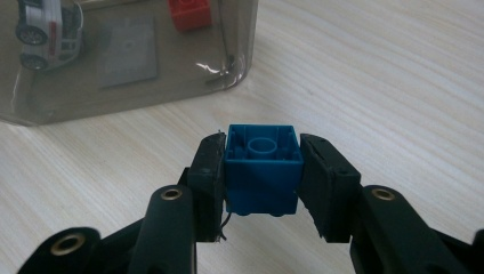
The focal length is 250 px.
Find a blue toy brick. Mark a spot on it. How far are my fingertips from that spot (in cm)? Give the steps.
Where the fingertips would meet: at (261, 151), depth ~ 11.2 cm
Blue toy brick: at (263, 168), depth ~ 9.0 cm
Ahead = object depth - fingertip depth = 9.0 - 11.2 = -2.2 cm
Right of the fingertips ~ -0.1 cm
Down from the fingertips ~ 0.5 cm
Total distance = sqrt(ahead**2 + right**2 + down**2) = sqrt((-2.2)**2 + (-0.1)**2 + 0.5**2) = 2.3 cm
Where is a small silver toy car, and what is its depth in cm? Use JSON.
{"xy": [48, 31], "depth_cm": 17.4}
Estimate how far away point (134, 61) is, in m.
0.208
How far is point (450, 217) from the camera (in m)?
0.156
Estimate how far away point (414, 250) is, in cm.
4.9
